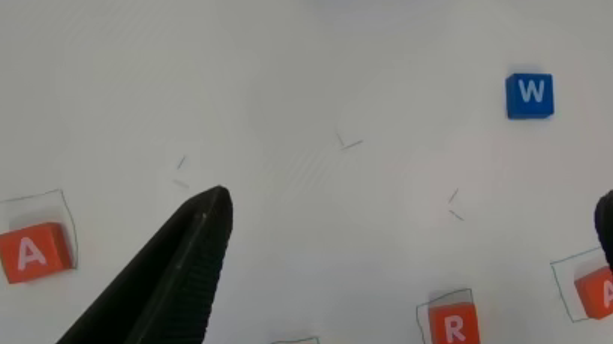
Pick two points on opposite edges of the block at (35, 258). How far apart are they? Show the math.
Real span ≈ 3.0 cm
Edge pixels: (27, 227), (40, 276)
Span in the image = √((40 − 27)² + (276 − 227)²) = 51 px
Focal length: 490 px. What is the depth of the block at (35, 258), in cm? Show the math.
Distance = focal length × real span / span in the image = 490 × 3.0 / 51 = 28.8 cm
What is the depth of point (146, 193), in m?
0.306
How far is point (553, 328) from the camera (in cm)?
35.2
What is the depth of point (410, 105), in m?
0.340
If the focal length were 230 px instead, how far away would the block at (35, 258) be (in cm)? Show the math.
Distance = focal length × real span / span in the image = 230 × 3.0 / 51 = 13.5 cm
